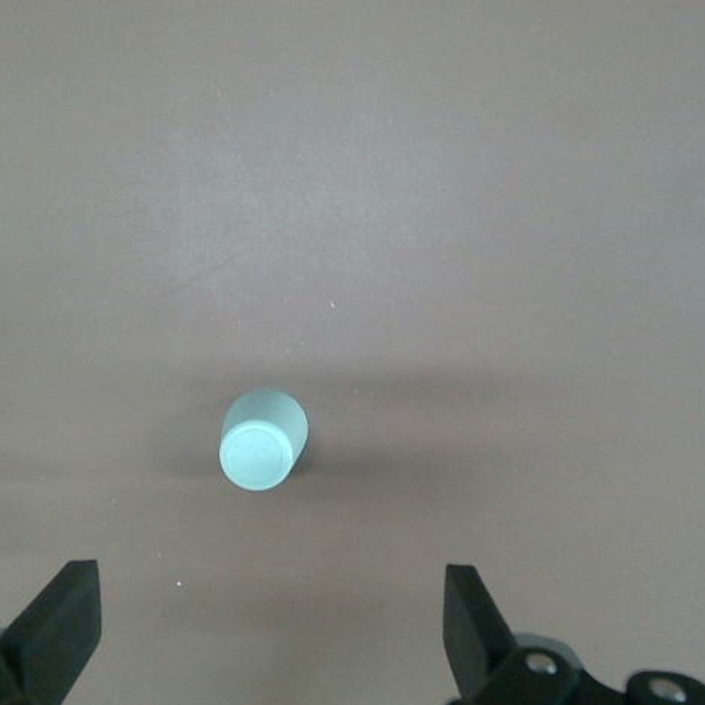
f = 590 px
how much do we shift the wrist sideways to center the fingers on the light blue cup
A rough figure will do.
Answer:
Something like 3 cm to the left.
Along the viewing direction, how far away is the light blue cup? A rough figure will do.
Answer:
Roughly 44 cm from the viewpoint.
